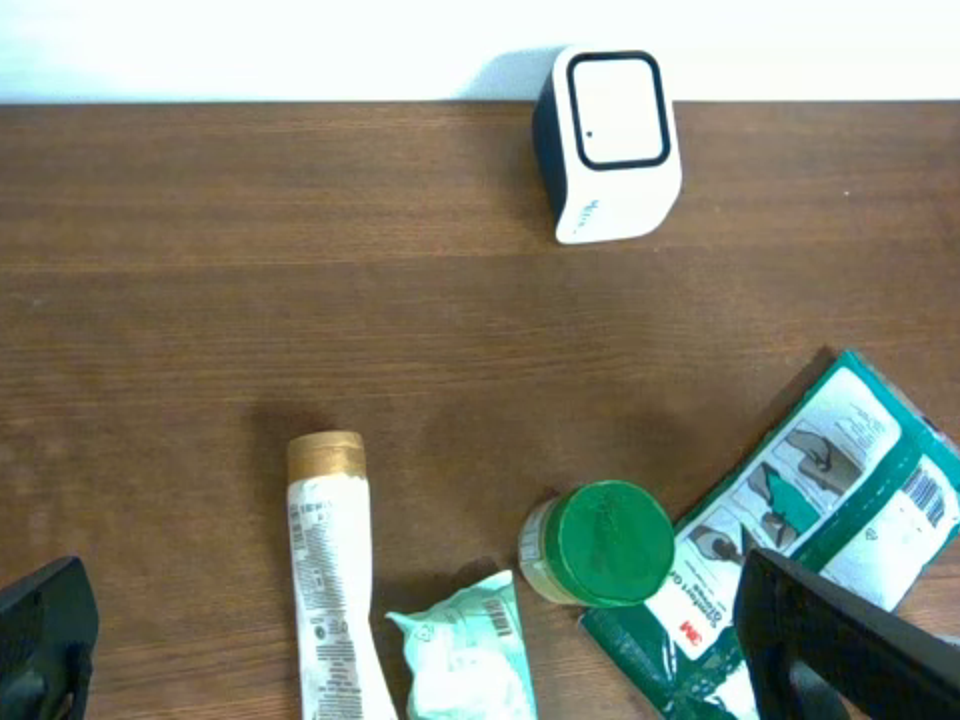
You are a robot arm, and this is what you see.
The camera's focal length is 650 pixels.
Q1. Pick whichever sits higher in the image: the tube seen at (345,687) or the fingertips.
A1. The fingertips.

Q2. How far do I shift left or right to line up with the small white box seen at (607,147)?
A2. Right by 0.132 metres.

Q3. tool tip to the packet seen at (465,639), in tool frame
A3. Right by 0.025 metres, down by 0.229 metres, forward by 0.189 metres.

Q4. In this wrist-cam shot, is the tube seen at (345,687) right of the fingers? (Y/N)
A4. N.

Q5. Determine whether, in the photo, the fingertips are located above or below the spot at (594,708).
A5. Above.

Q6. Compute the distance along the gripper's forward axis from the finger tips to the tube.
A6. 0.166 metres.

